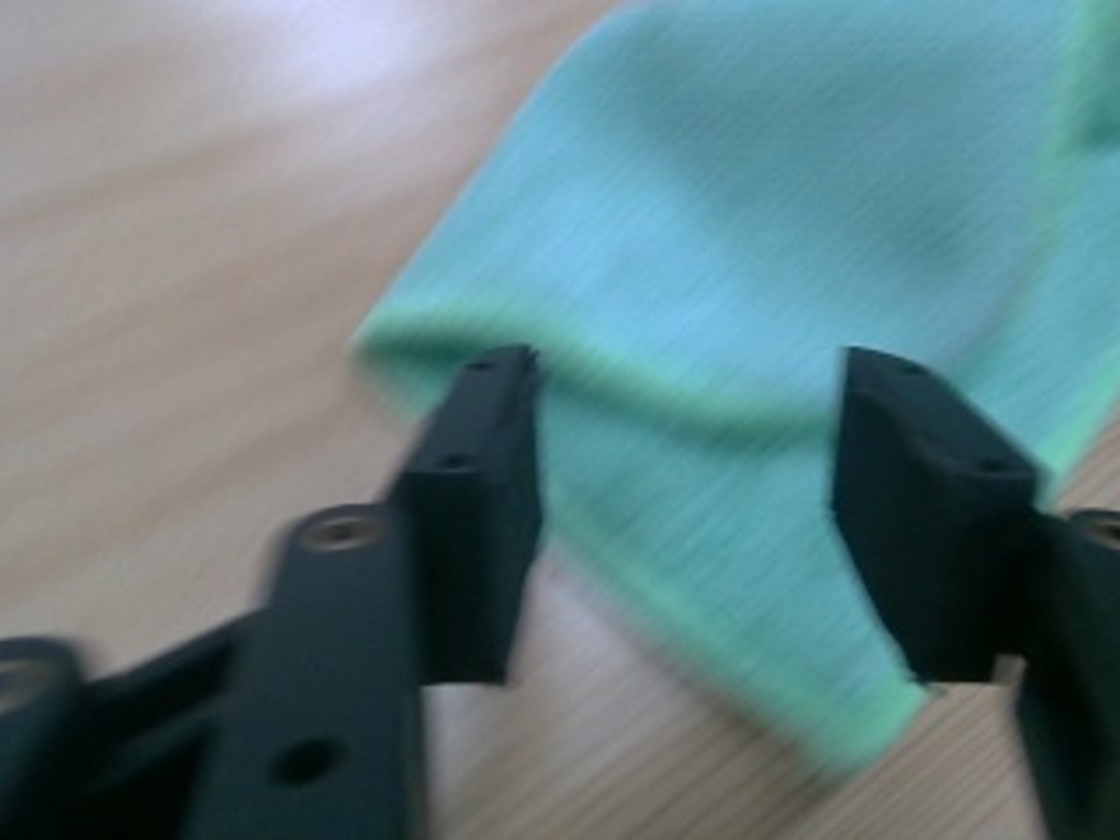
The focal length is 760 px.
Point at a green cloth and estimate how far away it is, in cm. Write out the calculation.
Position in the image: (792, 180)
Edge pixels: (552, 74), (1073, 460)
Apparent size = √((1073 − 552)² + (460 − 74)²) = 648 px
True size ≈ 13.7 cm
Depth = focal length × true size ÷ apparent size = 760 × 13.7 ÷ 648 = 16.1 cm
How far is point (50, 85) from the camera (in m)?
0.165
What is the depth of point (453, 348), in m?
0.140
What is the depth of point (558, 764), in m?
0.118
